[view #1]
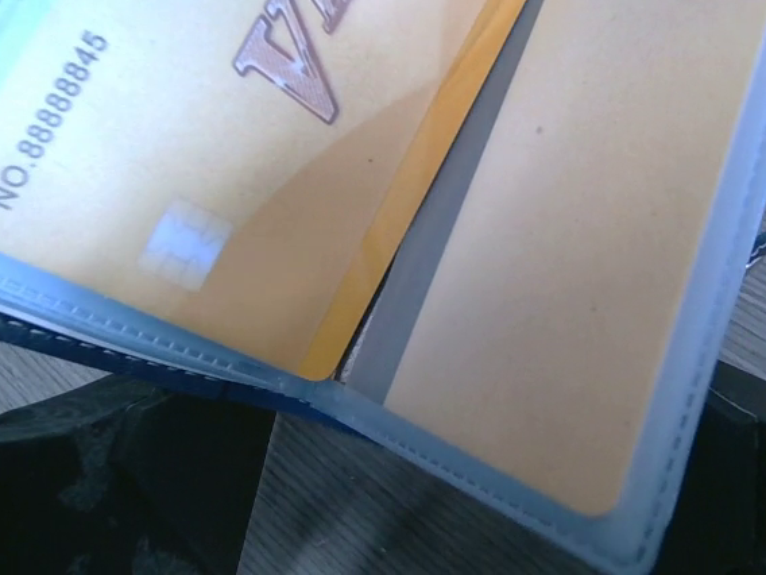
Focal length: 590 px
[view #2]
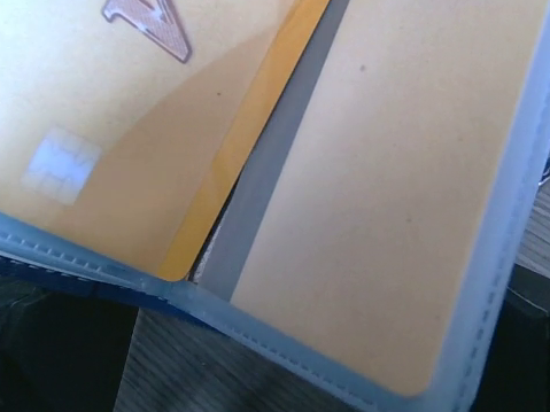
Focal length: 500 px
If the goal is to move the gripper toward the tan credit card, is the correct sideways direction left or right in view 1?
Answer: left
